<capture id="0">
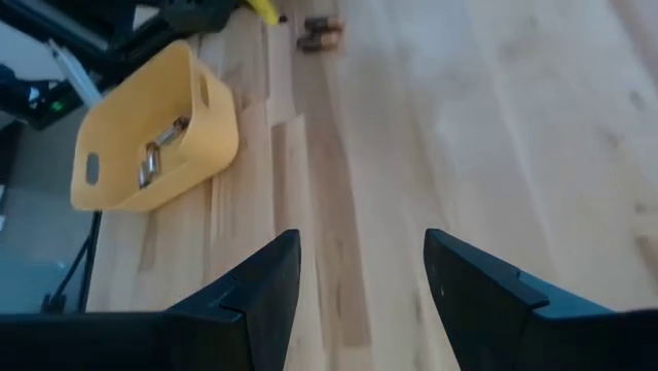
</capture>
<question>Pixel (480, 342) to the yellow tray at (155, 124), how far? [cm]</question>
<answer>About 51.7 cm</answer>
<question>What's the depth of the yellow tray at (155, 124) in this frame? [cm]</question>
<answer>About 48.2 cm</answer>
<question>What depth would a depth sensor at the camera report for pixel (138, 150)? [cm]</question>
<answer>About 48.6 cm</answer>
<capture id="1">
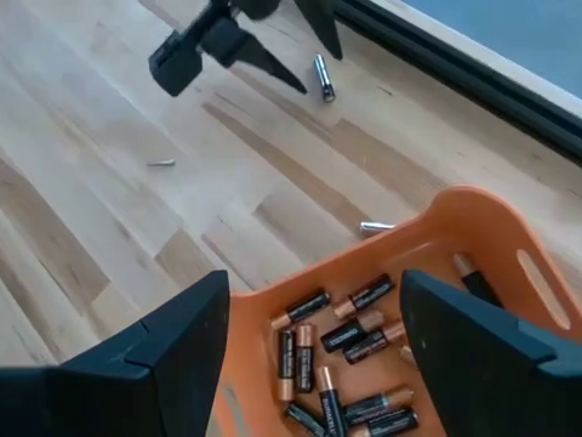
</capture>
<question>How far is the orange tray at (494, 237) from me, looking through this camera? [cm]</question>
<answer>About 24.7 cm</answer>
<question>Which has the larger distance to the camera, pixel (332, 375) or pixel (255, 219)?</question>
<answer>Pixel (255, 219)</answer>
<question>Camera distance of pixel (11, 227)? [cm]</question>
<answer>About 40.2 cm</answer>
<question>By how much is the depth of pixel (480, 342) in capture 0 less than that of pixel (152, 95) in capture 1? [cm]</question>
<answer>32.1 cm</answer>
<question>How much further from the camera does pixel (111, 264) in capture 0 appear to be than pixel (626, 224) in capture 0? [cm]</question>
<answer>About 24.0 cm</answer>
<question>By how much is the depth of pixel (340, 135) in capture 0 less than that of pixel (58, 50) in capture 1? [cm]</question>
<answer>11.6 cm</answer>
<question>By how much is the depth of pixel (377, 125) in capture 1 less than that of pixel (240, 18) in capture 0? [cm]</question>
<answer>13.9 cm</answer>
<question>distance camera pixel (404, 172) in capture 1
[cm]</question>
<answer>About 31.4 cm</answer>
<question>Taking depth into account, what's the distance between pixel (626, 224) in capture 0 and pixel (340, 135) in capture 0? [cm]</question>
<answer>About 22.5 cm</answer>
